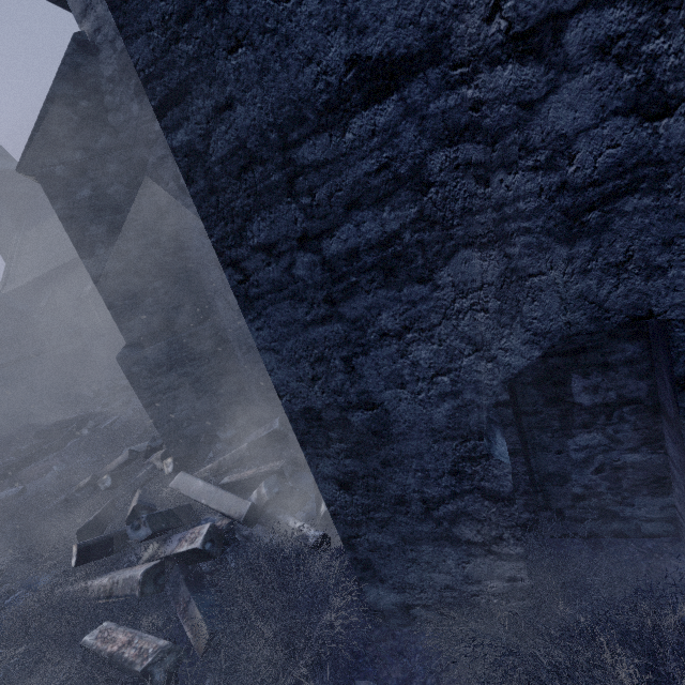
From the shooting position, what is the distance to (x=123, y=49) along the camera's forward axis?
13.5ft

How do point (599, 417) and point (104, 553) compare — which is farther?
point (104, 553)

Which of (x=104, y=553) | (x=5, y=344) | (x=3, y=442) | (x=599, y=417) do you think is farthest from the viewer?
(x=5, y=344)

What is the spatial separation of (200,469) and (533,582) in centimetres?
452

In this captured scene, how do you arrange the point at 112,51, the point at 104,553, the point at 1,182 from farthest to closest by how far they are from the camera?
the point at 1,182 → the point at 112,51 → the point at 104,553

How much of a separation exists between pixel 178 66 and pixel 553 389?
278 centimetres

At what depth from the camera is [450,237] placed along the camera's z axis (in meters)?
1.47

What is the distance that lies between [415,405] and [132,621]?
3265 millimetres

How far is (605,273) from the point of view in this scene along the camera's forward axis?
1.36 meters

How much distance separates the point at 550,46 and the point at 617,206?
60cm

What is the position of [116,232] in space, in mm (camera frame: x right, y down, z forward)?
(-3031, -1469, 4586)

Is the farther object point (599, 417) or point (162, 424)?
point (162, 424)

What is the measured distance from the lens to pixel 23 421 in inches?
561

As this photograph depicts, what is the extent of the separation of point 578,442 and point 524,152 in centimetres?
203

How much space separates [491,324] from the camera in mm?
1550

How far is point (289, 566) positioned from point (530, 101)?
3384mm

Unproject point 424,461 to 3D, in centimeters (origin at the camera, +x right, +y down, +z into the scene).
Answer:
(46, 67, 191)

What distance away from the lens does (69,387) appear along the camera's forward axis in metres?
16.0

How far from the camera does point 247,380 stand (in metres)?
5.32

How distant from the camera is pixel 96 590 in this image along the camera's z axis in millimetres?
3273

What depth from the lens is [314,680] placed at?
220 cm

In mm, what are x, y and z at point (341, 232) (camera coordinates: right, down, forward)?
(-3, -513, 1601)

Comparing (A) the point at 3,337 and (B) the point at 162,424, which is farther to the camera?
(A) the point at 3,337
